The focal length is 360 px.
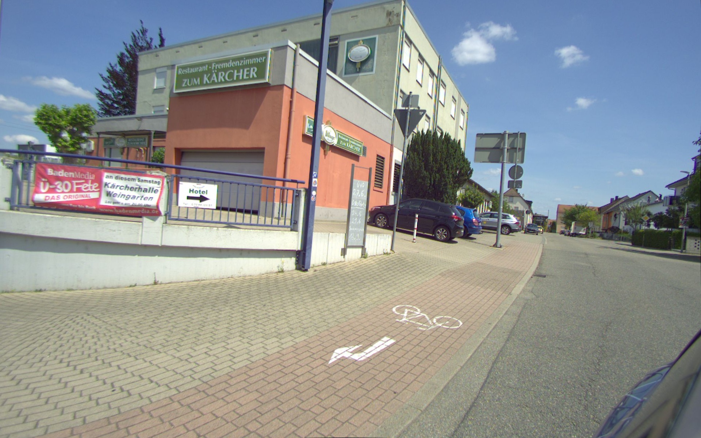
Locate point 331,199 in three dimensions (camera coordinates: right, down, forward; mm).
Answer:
(-549, -580, 14010)

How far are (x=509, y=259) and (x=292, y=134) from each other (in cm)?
793

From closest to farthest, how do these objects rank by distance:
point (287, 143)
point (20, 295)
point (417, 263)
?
point (20, 295), point (417, 263), point (287, 143)

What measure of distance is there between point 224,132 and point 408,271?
816cm

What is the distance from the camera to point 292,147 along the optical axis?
38.2 ft

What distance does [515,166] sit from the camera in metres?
15.3

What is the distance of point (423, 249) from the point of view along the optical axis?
35.0 ft

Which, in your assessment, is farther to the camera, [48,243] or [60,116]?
[60,116]

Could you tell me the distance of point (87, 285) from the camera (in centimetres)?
587

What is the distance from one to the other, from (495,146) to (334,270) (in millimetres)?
11604

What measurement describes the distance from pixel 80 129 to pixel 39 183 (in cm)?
2220

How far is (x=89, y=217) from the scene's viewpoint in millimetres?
5753

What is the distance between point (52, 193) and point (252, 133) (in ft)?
21.2

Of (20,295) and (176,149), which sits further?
(176,149)

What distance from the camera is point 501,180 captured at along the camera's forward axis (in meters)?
15.4

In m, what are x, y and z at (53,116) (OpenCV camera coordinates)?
(-17.89, -5.77, 22.16)

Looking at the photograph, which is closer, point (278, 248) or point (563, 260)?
point (278, 248)

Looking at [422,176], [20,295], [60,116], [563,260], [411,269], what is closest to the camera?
[20,295]

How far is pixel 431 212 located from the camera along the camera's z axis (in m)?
14.3

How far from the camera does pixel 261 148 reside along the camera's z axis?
1180 cm

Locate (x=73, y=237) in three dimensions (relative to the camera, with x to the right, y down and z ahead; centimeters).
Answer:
(-433, 34, 576)

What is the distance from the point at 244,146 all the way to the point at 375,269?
6.86 m

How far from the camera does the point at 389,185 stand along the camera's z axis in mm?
18838
